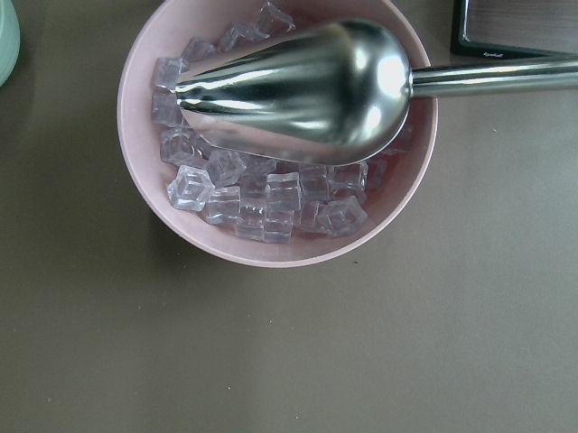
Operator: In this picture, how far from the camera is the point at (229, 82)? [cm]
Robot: ~26.1cm
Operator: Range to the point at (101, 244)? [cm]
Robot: ~35.1cm
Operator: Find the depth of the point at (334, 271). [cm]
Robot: ~35.0cm
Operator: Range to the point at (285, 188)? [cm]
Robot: ~29.6cm
